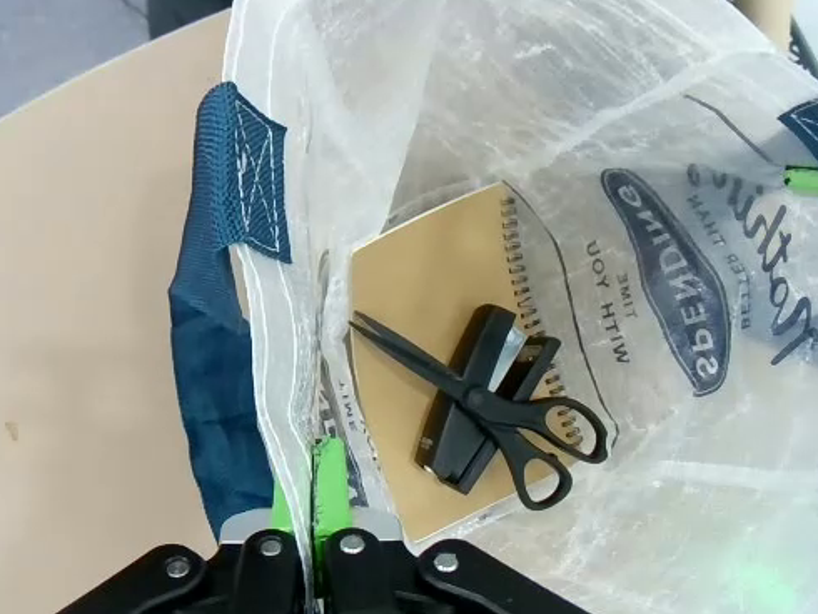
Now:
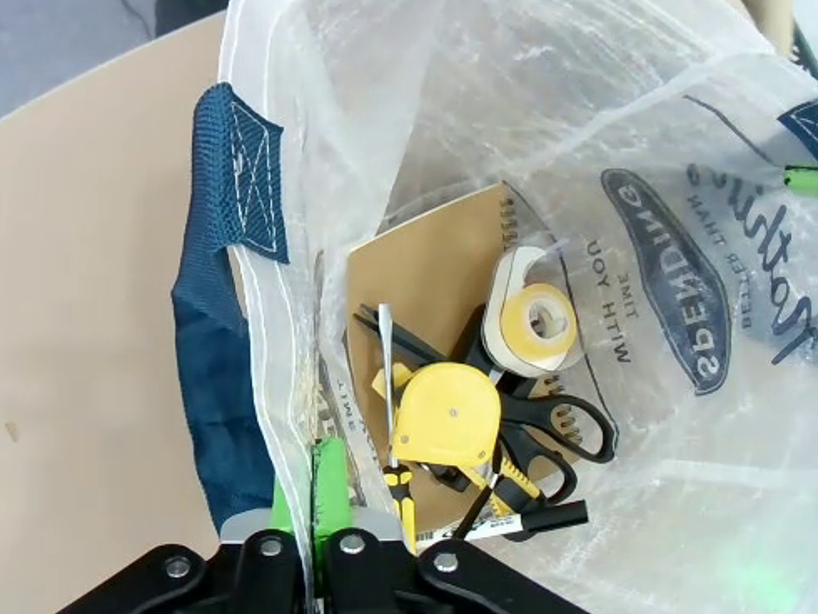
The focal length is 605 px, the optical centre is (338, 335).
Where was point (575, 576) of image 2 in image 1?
[575, 577]
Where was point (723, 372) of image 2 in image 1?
[722, 373]
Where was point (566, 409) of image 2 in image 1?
[565, 410]
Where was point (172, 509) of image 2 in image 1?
[172, 510]
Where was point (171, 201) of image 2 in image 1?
[170, 201]
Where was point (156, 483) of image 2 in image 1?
[155, 484]
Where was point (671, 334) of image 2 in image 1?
[671, 335]
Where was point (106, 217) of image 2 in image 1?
[105, 218]
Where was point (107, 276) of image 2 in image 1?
[107, 276]
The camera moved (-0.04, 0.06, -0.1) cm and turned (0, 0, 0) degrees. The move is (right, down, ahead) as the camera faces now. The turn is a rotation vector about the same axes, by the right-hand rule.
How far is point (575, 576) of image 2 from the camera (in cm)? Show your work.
In image 1: (575, 577)
Lens distortion: too large to triangulate
Depth: about 30.3 cm
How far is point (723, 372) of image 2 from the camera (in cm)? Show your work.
In image 1: (722, 373)
Lens distortion: too large to triangulate
Depth: about 27.6 cm
